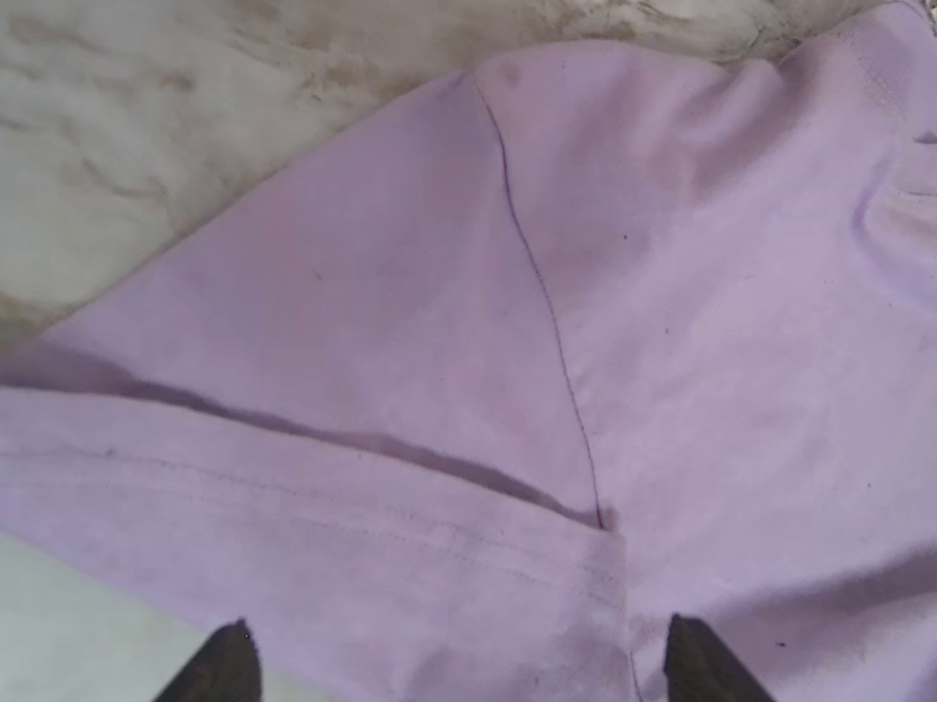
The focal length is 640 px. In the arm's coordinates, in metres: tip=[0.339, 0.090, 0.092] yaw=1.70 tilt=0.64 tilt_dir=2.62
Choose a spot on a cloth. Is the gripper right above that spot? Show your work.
Cloth: pixel (818, 350)
Spot straight below the gripper: (330, 512)
Error right in the image ≈ 0.183 m
Error up in the image ≈ 0.035 m
Image right, in the arm's axes = (cos(yaw), sin(yaw)) = (cos(1.70), sin(1.70)) = (-0.129, 0.992)
Image up, in the arm's axes = (-sin(yaw), cos(yaw)) = (-0.992, -0.129)
Move = error right × image right + error up × image up = 0.183 × (-0.129, 0.992) + 0.035 × (-0.992, -0.129) = (-0.058, 0.177) m
Target = tip + move = (0.339, 0.090) + (-0.058, 0.177) = (0.281, 0.267) m
Length of the move = √((-0.058)² + 0.177²) = 0.186 m
Lined up (within 0.02 m)? 0.186 ≥ 0.02, so no
